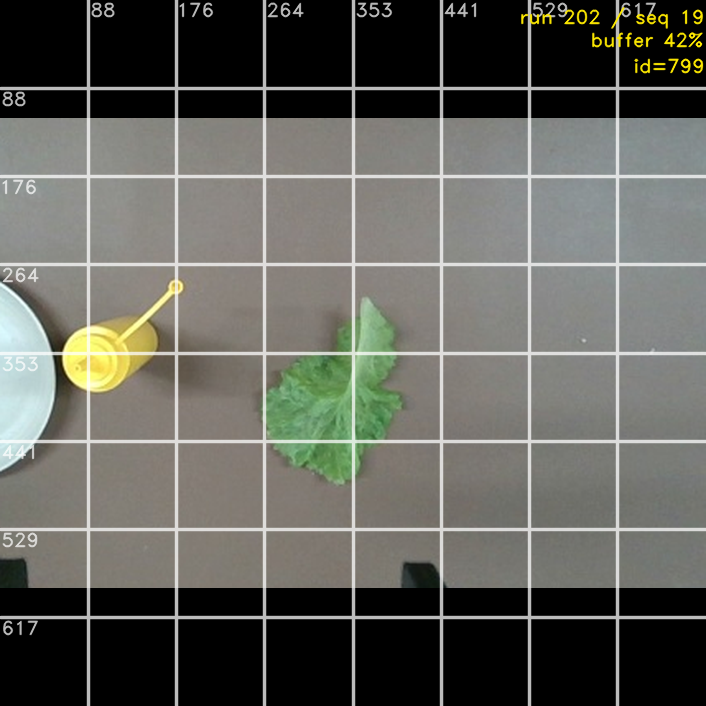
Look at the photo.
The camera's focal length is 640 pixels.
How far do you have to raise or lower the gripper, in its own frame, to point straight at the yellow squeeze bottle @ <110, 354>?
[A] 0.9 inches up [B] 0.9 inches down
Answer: [A]
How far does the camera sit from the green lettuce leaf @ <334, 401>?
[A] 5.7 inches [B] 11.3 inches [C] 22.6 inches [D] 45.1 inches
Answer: [C]
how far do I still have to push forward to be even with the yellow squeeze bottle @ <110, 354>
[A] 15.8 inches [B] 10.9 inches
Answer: [B]
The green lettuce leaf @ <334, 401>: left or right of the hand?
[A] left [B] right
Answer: [B]
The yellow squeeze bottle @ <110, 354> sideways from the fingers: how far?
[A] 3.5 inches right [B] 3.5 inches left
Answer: [B]
